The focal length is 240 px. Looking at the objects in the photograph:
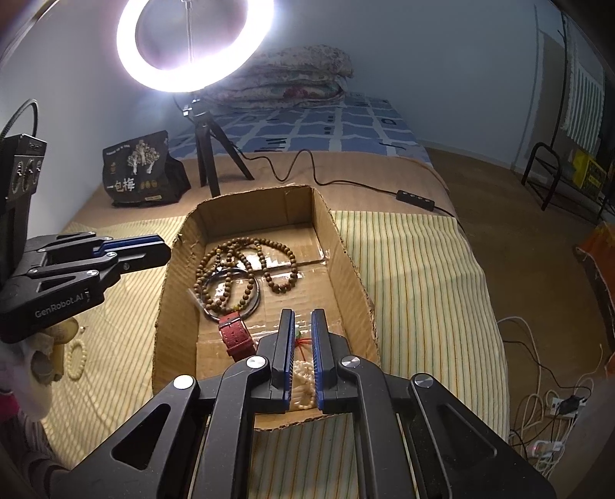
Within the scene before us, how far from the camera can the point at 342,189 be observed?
40.5 cm

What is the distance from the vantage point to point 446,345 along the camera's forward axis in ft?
0.657

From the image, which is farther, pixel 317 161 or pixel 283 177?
pixel 317 161

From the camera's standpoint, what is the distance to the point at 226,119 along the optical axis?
0.918 metres

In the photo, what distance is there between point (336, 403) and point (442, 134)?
178.9 centimetres

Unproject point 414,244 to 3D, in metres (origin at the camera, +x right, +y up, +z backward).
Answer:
(0.151, 0.014, -0.293)

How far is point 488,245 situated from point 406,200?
0.685 meters

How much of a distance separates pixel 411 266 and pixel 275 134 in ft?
2.047

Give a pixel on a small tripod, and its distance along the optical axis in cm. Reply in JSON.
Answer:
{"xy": [208, 154], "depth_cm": 35.2}

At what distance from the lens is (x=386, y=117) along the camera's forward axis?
844 millimetres

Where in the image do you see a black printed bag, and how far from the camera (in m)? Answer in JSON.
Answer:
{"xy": [141, 173], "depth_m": 0.390}

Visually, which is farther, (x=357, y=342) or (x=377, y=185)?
(x=377, y=185)

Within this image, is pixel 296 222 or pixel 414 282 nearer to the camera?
pixel 414 282

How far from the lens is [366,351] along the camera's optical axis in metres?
0.175

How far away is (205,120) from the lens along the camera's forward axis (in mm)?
324

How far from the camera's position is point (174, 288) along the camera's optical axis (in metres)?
0.214

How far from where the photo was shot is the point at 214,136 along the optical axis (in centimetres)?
36.1

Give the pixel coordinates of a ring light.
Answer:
(193,45)

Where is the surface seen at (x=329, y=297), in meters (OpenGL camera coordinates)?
(0.029, -0.045, -0.252)

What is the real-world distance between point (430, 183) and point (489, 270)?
51.7 cm

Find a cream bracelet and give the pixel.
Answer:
(77, 359)
